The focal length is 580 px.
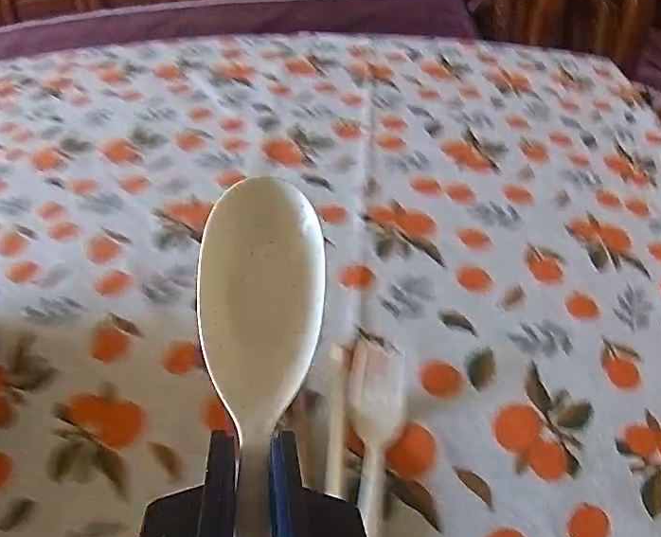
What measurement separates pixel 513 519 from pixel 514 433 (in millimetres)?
44

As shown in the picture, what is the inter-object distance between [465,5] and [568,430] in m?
1.04

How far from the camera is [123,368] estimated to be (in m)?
0.28

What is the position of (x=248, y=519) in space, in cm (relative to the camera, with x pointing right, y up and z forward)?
(-1.6, -5.0, 10.9)

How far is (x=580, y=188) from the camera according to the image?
408mm

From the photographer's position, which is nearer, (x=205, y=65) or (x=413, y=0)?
(x=205, y=65)

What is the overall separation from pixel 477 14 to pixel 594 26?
0.28 m

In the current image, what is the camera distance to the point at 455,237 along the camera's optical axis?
363mm

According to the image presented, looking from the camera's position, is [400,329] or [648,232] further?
[648,232]

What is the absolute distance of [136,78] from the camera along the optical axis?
1.869 feet

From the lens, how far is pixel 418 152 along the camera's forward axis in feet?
1.45

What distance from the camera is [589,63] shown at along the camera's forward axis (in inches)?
23.88

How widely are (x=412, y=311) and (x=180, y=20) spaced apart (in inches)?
37.97

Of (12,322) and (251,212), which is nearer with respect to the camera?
(251,212)

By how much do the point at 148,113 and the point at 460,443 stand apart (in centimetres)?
40.5

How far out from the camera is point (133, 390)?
27.4cm

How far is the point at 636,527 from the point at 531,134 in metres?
0.34

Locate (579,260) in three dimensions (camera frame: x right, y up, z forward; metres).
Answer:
(0.159, 0.007, 0.348)

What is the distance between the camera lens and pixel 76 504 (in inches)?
8.87

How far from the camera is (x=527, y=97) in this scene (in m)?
0.52

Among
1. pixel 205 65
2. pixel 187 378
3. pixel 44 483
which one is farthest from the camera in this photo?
pixel 205 65

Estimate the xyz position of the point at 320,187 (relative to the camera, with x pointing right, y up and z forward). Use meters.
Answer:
(-0.006, 0.057, 0.405)

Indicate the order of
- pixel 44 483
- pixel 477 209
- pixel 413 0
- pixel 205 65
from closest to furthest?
pixel 44 483, pixel 477 209, pixel 205 65, pixel 413 0
